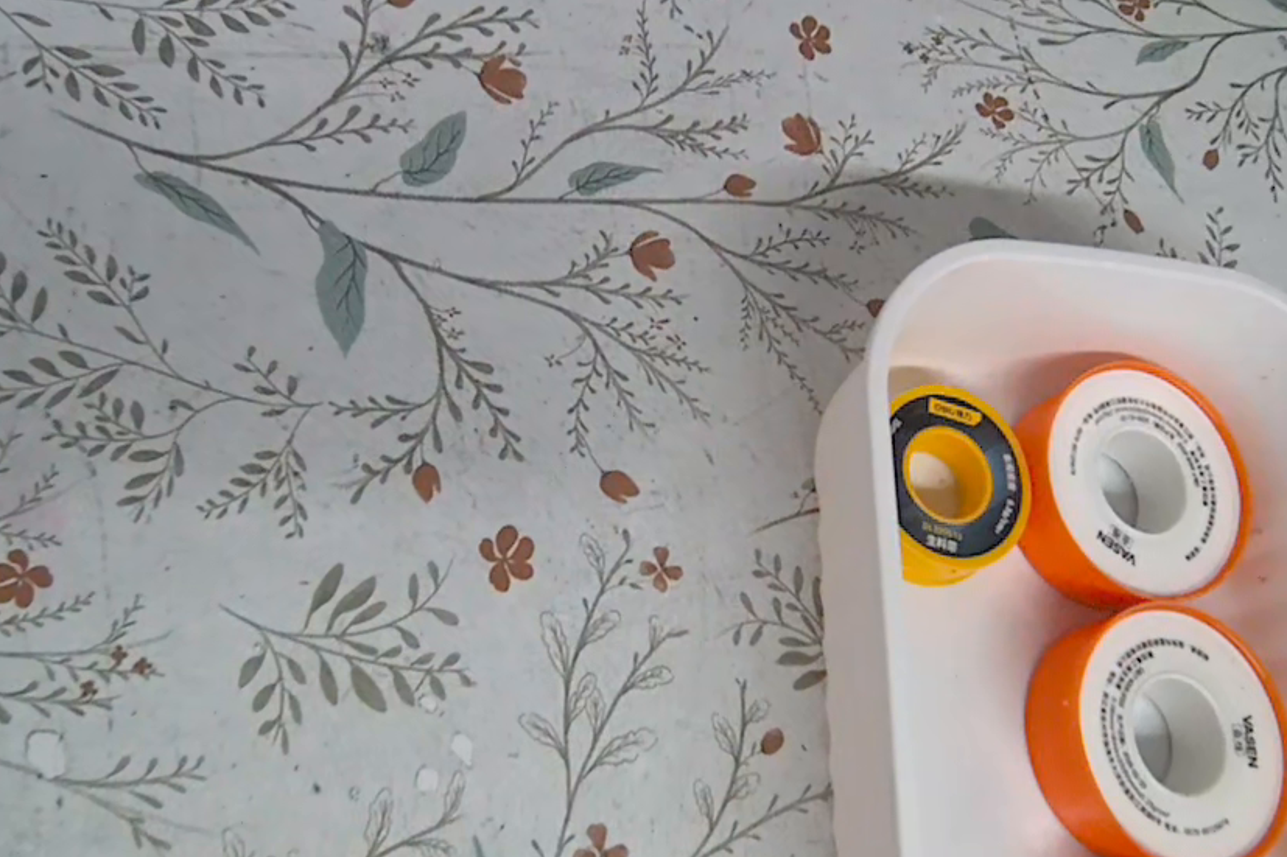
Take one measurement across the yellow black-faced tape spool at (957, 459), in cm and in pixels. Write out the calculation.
Actual size ≈ 5.3 cm
Edges: (951, 390), (969, 574)
Apparent size = √((969 − 951)² + (574 − 390)²) = 185 px
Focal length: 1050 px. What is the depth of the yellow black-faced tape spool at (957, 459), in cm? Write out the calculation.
Distance = focal length × actual size / apparent size = 1050 × 5.3 / 185 = 30.1 cm
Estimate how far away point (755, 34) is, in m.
0.368
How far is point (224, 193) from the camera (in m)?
0.310
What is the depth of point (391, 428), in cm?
30.1
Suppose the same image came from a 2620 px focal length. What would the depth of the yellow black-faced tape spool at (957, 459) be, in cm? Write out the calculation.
Distance = focal length × actual size / apparent size = 2620 × 5.3 / 185 = 75.1 cm
